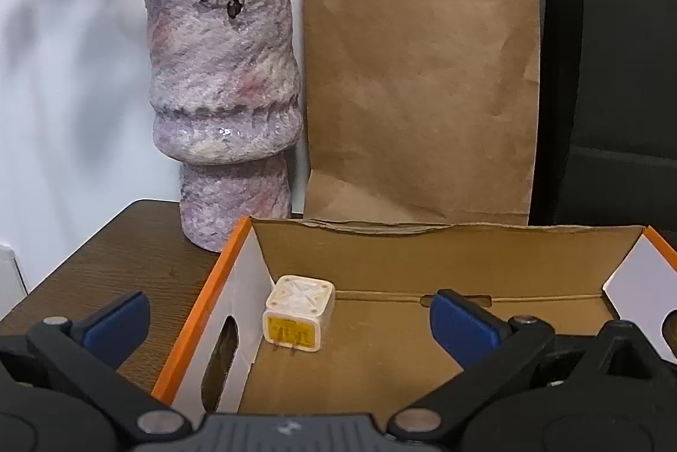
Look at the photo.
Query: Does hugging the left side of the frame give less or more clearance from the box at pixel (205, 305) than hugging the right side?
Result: less
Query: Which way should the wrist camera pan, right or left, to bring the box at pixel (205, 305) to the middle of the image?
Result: left
